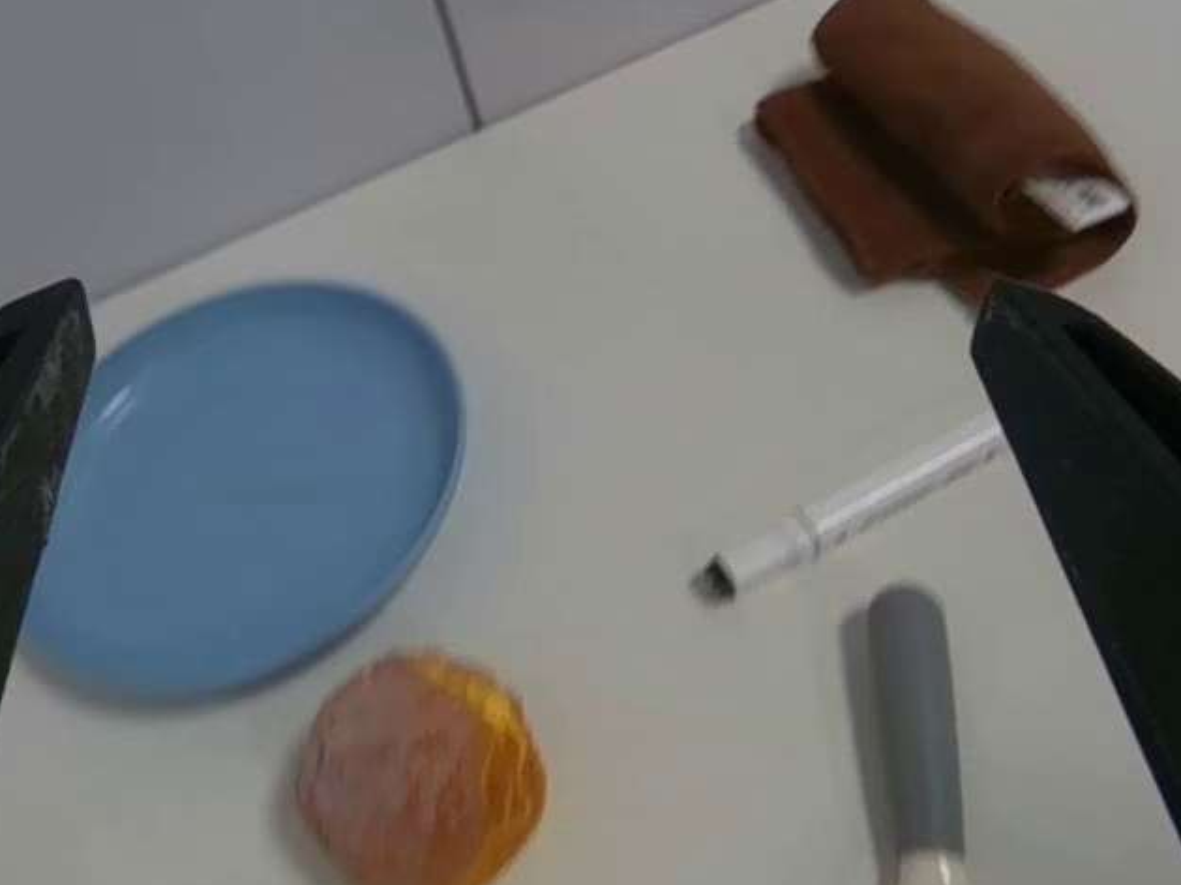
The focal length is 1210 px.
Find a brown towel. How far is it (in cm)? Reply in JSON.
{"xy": [915, 139], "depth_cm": 49.1}
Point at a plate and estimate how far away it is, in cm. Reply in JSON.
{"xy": [265, 454], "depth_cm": 51.2}
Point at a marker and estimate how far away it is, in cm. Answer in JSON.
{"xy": [823, 524], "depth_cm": 40.4}
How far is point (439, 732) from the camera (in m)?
0.349
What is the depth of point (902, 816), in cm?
34.0
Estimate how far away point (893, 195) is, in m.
0.494
